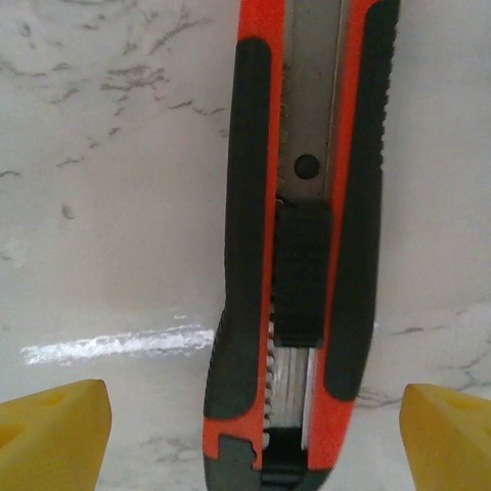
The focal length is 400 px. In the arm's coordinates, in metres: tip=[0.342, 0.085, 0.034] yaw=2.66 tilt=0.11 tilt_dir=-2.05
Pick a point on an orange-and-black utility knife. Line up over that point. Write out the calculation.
Orange-and-black utility knife: pixel (313, 58)
Going straight down, the gripper lands at: (256, 391)
Gap right in the picture ~ 0.013 m
Gap up in the picture ~ 0.075 m
Picture right, in the arm's axes = (cos(yaw), sin(yaw)) = (cos(2.66), sin(2.66)) = (-0.886, 0.463)
Picture up, in the arm's axes = (-sin(yaw), cos(yaw)) = (-0.463, -0.886)
Move = gap right * picture right + gap up * picture up = 0.013 * (-0.886, 0.463) + 0.075 * (-0.463, -0.886) = (-0.046, -0.060) m
Target = tip + move = (0.342, 0.085) + (-0.046, -0.060) = (0.296, 0.025) m
Distance to move = sqrt((-0.046)**2 + (-0.060)**2) = 0.076 m
Already lined up (within 0.02 m)? 0.076 >= 0.02, so no
